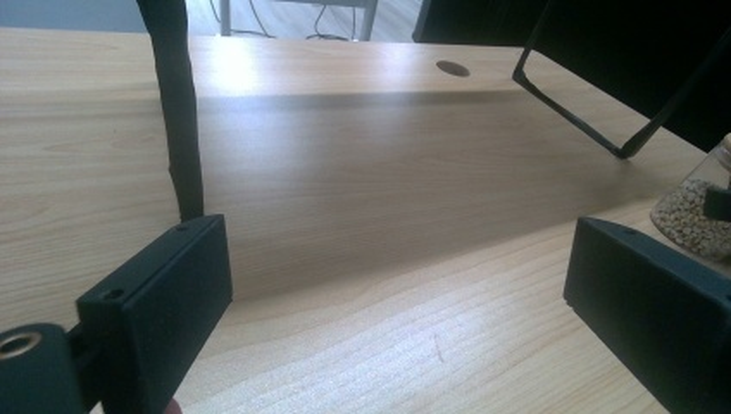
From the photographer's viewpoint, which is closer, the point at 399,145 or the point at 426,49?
the point at 399,145

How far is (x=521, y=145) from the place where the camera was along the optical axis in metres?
0.34

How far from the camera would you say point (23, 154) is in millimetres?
215

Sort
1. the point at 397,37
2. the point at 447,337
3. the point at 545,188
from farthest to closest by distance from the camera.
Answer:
the point at 397,37, the point at 545,188, the point at 447,337

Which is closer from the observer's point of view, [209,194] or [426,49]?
[209,194]

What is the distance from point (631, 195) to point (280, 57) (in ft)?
1.14

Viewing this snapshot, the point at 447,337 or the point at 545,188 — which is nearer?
the point at 447,337

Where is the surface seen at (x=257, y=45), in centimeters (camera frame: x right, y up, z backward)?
(-11.4, 17.1, -39.3)

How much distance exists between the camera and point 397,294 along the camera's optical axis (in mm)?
192

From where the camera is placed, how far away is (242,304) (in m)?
0.17

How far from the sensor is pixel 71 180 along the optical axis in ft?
0.68

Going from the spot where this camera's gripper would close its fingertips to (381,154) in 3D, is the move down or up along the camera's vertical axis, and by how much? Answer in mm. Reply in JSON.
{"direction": "up", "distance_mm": 48}

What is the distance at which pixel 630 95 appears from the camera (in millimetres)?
610

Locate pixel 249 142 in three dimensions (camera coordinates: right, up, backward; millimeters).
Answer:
(-83, 46, -266)

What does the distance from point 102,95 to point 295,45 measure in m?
0.21

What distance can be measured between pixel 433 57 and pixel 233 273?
1.281ft

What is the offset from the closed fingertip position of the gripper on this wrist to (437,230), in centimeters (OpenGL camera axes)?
(3.5, -0.7, -12.0)

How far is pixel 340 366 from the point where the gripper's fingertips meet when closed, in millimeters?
77

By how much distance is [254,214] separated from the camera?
21.5cm

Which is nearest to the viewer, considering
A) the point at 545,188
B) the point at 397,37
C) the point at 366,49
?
the point at 545,188

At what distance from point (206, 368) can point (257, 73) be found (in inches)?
10.94

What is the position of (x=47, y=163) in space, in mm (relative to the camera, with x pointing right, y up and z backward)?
(-184, 26, -214)

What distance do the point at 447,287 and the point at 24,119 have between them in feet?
0.93

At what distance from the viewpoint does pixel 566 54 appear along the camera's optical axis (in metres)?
0.66

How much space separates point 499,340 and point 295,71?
0.30m

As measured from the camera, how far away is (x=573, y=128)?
0.39 m

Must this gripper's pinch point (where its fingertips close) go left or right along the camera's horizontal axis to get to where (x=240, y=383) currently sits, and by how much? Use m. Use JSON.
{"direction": "left", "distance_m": 0.058}
